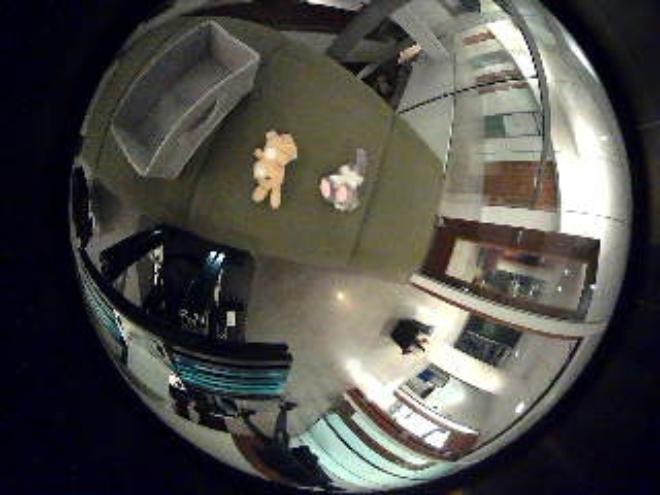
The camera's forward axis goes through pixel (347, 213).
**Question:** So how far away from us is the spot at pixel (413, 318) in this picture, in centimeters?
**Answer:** About 185.0 cm.

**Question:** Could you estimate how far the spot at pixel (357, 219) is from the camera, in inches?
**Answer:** The spot at pixel (357, 219) sits about 22.8 in away.

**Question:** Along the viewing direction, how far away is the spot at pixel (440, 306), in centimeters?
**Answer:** Depth: 237.4 cm.

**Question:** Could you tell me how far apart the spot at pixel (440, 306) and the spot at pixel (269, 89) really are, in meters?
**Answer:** ~3.585 m

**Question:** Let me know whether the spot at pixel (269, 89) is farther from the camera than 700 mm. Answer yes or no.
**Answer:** no

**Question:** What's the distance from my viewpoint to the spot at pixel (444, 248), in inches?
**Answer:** Close to 64.7 in.

